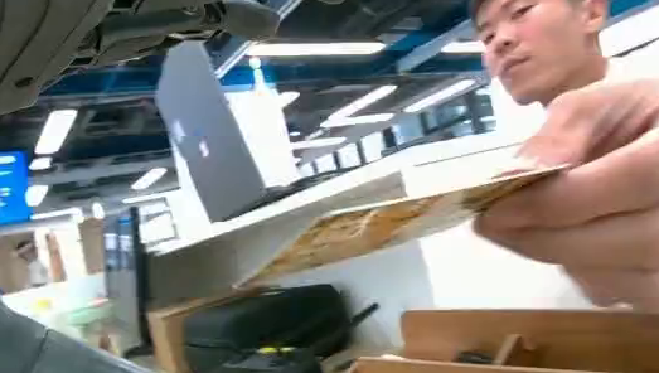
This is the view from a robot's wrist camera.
<question>Can you tell how far the point at (316, 329) is from the camera? I need it in millimeters. Use a full sentence.</question>
<answer>Along the camera's viewing axis, the point at (316, 329) is 770 mm out.</answer>
<question>Range to the point at (333, 274)? I need it in millimeters. Use a full sentence.</question>
<answer>The point at (333, 274) appears at a camera distance of 795 mm.</answer>
<question>As seen in the photo, which lies farther from the camera: the point at (643, 324) or the point at (503, 272)? Use a full sentence.</question>
<answer>Depth comparison of the point at (643, 324) and the point at (503, 272): the farther is the point at (503, 272).</answer>
<question>distance camera the point at (234, 338)
I need it in millimeters. Use a full sentence.</question>
<answer>The point at (234, 338) sits 761 mm from the camera.</answer>
